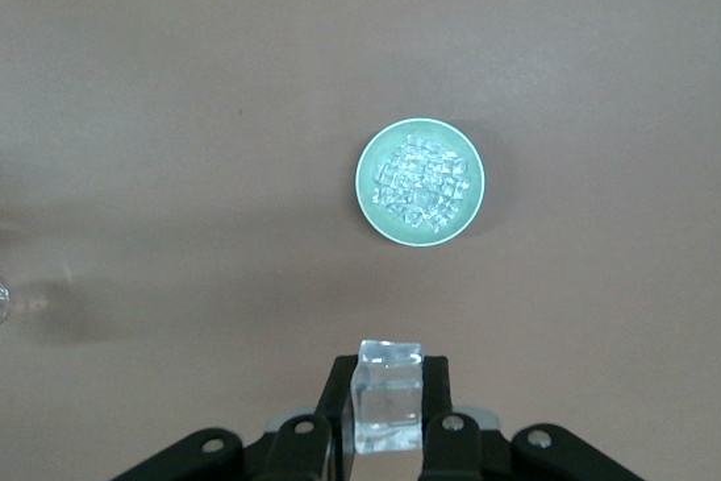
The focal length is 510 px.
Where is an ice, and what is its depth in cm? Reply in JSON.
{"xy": [421, 179], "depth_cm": 55.9}
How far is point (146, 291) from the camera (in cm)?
59.9
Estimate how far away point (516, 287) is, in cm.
60.0
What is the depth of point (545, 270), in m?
0.60
